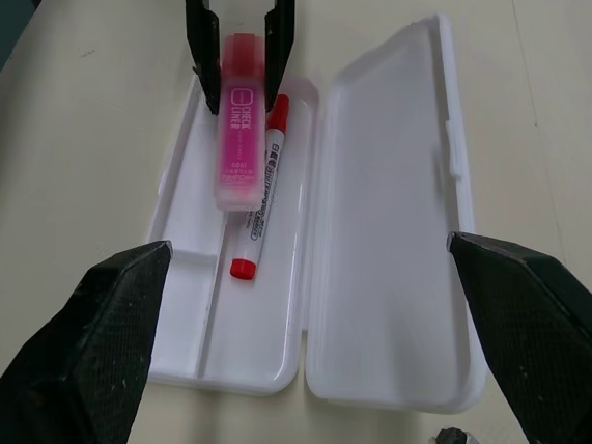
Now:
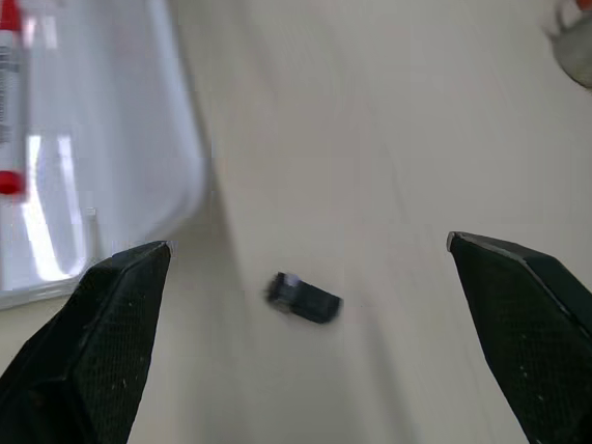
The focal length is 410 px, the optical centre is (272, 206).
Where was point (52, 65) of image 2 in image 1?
[301, 168]
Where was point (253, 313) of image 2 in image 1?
out of view
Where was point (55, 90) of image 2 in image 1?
[298, 192]
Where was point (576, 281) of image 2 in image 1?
on the gripper
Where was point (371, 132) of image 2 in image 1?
hidden
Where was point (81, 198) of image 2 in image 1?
[298, 305]
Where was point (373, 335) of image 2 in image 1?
out of view
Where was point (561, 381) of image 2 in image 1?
on the gripper
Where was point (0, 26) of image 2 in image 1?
[274, 125]
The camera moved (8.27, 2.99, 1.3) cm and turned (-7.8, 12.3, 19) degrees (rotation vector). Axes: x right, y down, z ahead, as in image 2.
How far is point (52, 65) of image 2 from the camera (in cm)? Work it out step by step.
Match in image 1: (301, 168)
Lens distortion: small
Corrected for the turn = (301, 168) rotated by (7.8, -12.3, -19) degrees = (190, 118)
Parallax in x = 190 − 52 = 138 px
Pixels from centre = 190 − 272 = -82 px
Depth = (focal length × move right − pixels from centre × move ahead) / parallax = (410 × 8.27 − (-82) × 1.3) / 138 = (3390.7 − (-106.6)) / 138 = 3497.3 / 138 = 25.3 cm
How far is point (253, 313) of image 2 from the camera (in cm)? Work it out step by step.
Match in image 1: out of view, so can't triangulate
Estimated depth ≈ 23.2 cm
